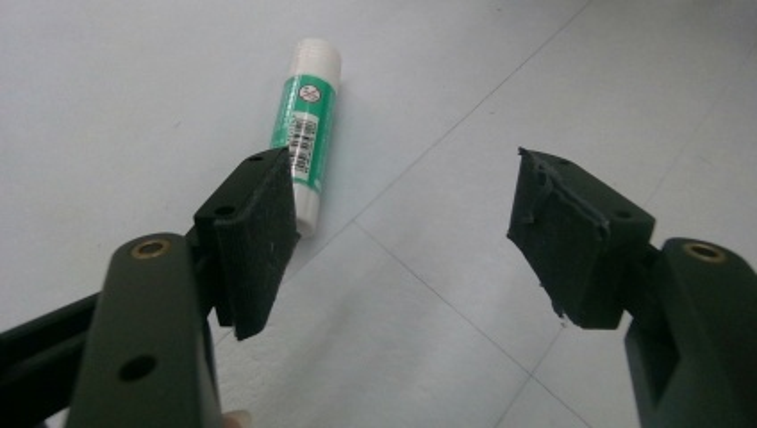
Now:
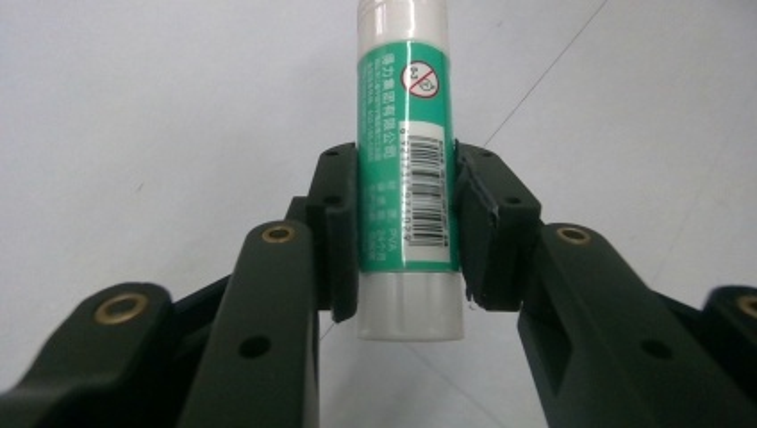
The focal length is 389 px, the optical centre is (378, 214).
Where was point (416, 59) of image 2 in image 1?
moved
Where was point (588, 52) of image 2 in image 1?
[579, 36]
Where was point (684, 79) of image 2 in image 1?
[670, 60]
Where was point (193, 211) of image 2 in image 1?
[219, 145]
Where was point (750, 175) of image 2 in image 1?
[731, 140]
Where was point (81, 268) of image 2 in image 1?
[123, 184]
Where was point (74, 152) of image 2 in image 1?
[126, 98]
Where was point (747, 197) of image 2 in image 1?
[727, 158]
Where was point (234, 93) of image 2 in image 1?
[262, 58]
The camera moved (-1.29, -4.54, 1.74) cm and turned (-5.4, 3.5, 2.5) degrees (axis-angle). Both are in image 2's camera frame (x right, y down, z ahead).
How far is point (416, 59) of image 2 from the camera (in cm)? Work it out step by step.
Same point in image 1: it moved, so can't triangulate
Depth by eye ≈ 9.7 cm
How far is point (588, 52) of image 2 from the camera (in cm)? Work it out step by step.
Same point in image 1: (579, 36)
Lens distortion: small
Corrected for the turn = (579, 36) rotated by (5.4, -3.5, -2.5) degrees = (550, -13)
Parallax in y = -13 − 52 = -65 px
Pixels from centre = -13 − 214 = -227 px
Depth = (focal length × move down − pixels from centre × move ahead) / parallax = (389 × (-4.54) − (-227) × 1.74) / (-65) = (-1766.06 − (-394.98)) / (-65) = -1371.08 / (-65) = 21.1 cm
